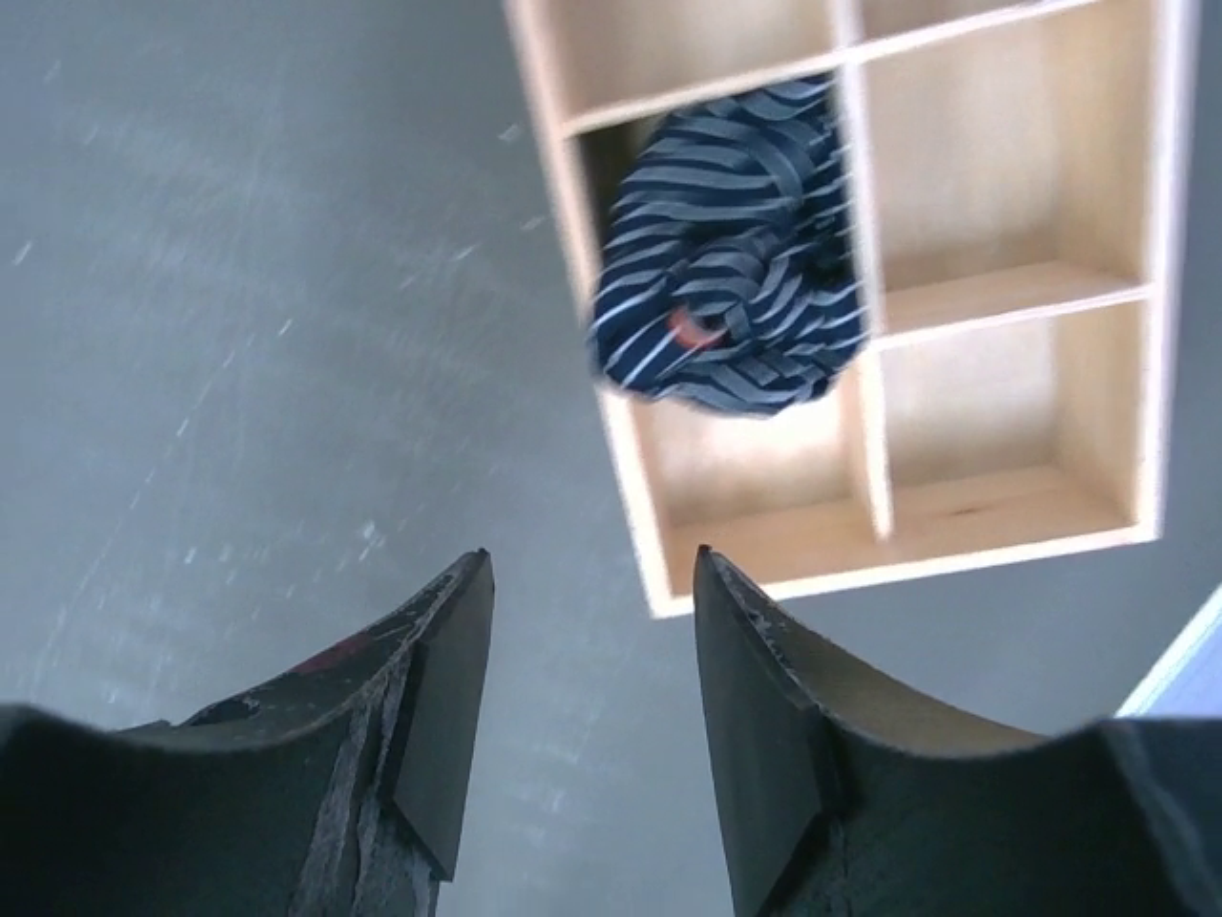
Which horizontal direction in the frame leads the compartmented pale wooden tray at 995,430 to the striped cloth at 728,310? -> left
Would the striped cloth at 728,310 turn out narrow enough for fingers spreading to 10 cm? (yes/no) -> yes
